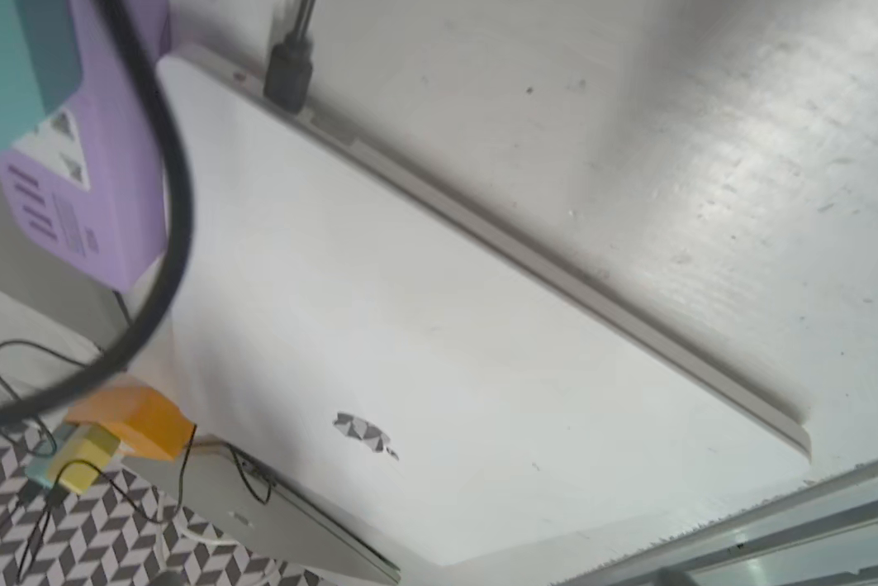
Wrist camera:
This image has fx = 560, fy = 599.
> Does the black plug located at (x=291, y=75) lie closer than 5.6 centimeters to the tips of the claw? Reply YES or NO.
NO
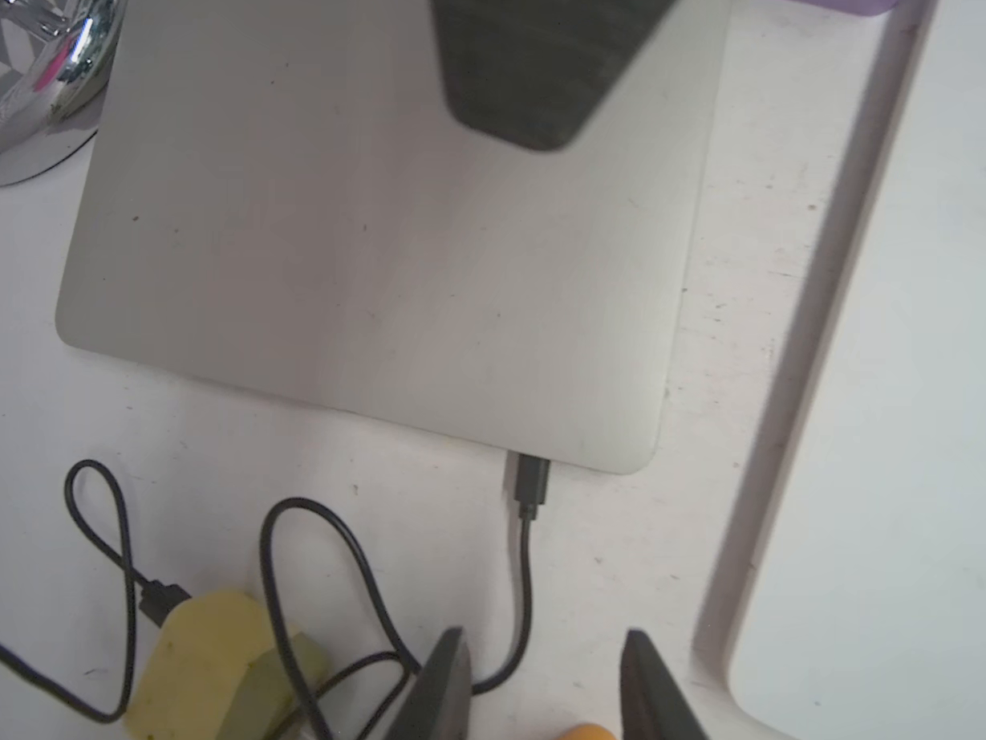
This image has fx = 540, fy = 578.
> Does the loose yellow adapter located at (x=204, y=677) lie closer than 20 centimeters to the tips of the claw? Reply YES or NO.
YES
